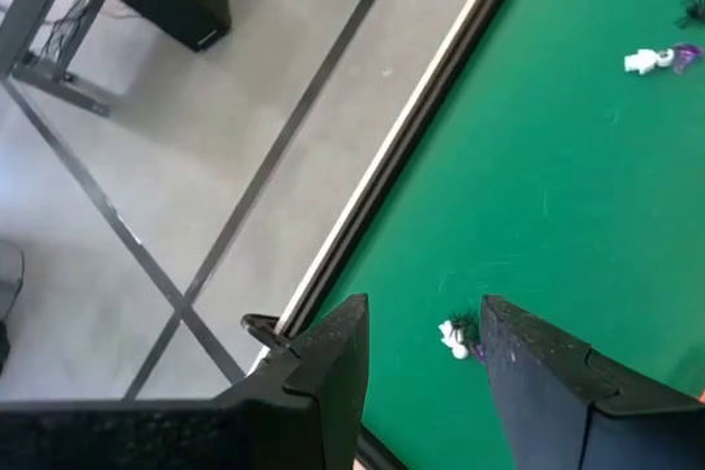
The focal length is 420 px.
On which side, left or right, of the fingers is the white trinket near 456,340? Right
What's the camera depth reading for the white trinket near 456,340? About 381 mm
